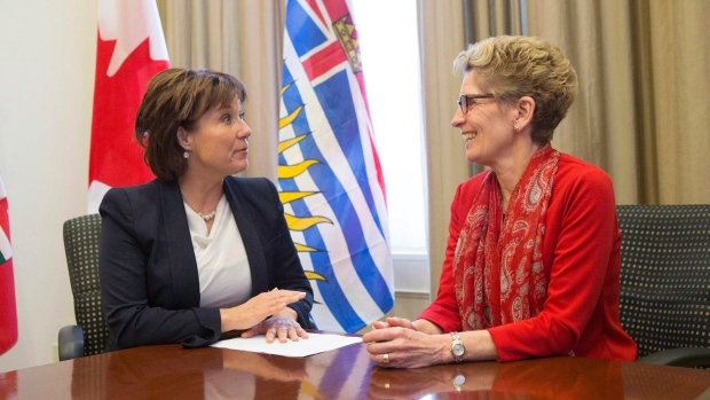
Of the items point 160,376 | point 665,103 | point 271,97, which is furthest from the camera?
point 271,97

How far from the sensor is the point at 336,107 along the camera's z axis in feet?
9.84

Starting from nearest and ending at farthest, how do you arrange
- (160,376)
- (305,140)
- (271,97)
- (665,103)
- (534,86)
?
(160,376) → (534,86) → (665,103) → (305,140) → (271,97)

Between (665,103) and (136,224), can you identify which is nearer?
(136,224)

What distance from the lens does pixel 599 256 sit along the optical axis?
1.62m

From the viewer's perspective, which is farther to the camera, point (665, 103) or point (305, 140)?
point (305, 140)

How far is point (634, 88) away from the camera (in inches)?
102

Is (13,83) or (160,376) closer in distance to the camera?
(160,376)

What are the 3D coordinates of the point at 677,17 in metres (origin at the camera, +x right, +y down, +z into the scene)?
(1.06, -0.60, 2.43)

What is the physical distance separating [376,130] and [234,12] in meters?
0.98

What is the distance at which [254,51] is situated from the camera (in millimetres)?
3600

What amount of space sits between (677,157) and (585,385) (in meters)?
1.45

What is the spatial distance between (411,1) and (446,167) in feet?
2.88

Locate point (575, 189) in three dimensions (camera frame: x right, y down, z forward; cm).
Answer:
(50, -2, 167)

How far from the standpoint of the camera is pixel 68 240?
2.47 metres

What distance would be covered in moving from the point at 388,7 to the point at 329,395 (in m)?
2.52

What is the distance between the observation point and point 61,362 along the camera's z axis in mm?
1683

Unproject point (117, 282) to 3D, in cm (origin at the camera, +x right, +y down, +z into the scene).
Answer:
(-65, 22, 202)

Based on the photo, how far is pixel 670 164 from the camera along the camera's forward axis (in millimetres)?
2477

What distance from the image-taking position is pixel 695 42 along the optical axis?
2375 millimetres

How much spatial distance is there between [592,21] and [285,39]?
1212mm

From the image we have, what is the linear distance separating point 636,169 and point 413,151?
1105mm

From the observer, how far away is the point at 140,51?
3326mm
